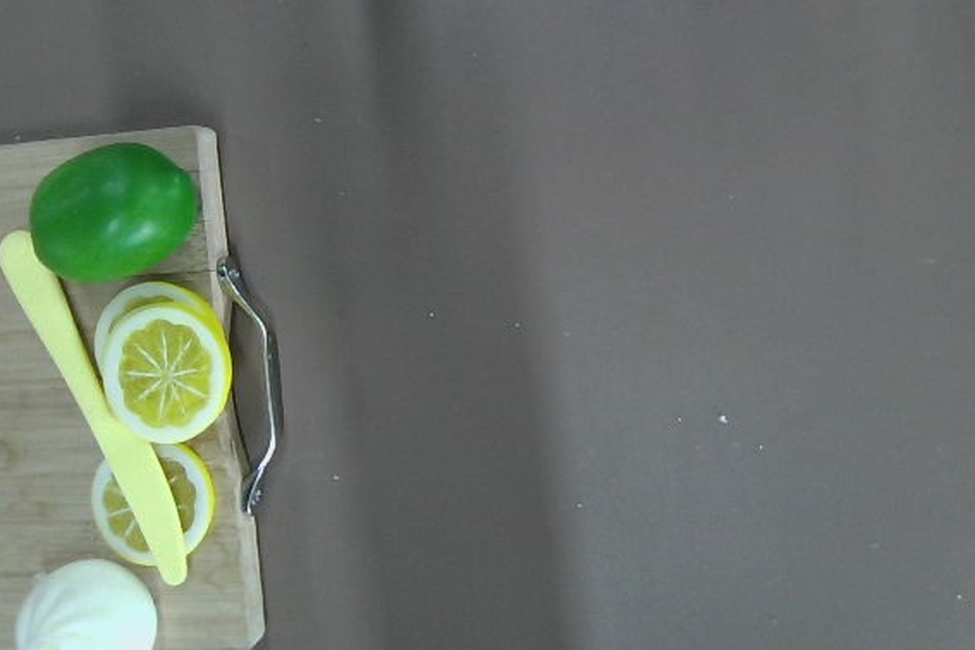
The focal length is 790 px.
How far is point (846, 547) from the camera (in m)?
0.337
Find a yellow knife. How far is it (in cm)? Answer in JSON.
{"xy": [40, 293], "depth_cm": 35.2}
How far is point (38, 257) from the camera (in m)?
0.322
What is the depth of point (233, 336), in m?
0.366
